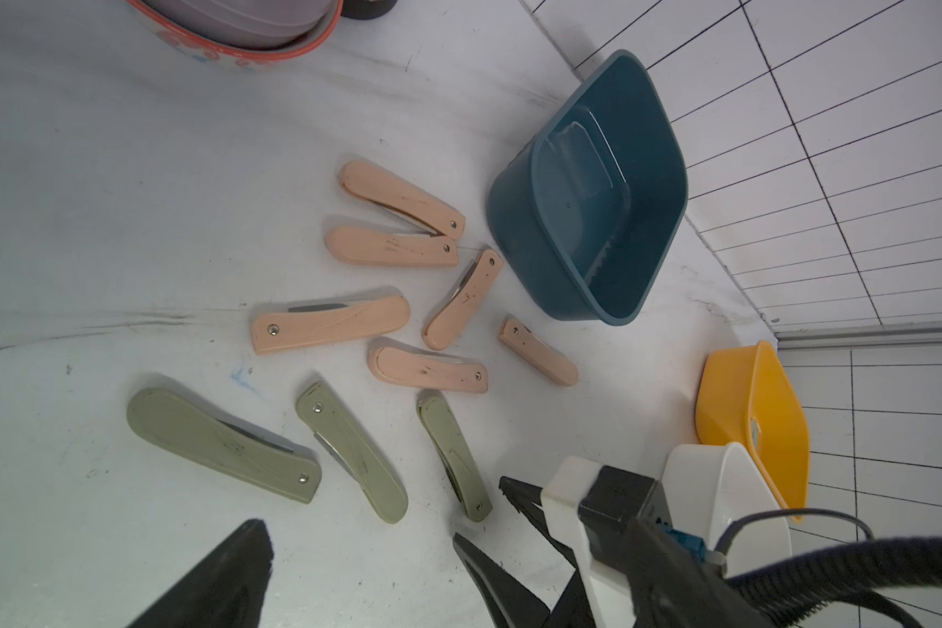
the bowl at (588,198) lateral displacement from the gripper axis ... Right: 16.3 centimetres
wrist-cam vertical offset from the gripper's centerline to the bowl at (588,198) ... Up: 2.6 centimetres
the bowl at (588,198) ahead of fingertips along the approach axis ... 35.1 centimetres
